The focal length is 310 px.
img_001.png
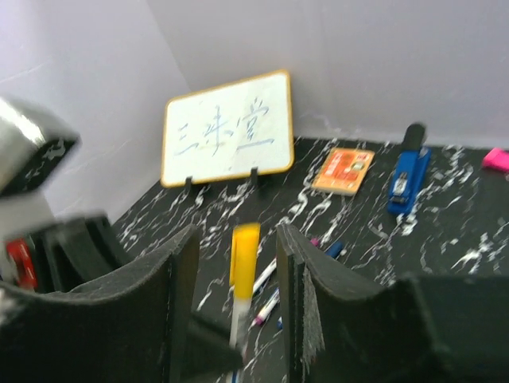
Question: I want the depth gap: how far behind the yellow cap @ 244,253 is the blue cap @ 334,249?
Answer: 0.262 m

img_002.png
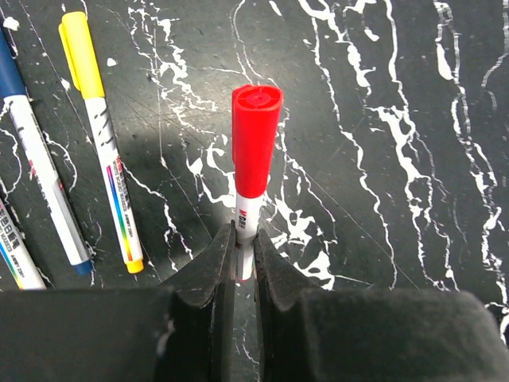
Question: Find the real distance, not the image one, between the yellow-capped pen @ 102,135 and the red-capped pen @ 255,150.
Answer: 0.115 m

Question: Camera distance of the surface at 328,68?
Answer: 0.203 m

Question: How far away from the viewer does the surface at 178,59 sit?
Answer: 0.179 m

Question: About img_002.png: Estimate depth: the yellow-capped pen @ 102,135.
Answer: 0.166 m

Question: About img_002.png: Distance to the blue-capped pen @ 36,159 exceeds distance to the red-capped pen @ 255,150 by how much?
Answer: 0.074 m

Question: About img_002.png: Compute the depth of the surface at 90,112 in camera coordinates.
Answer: 0.163 m

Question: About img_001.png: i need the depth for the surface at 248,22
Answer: 0.604 m

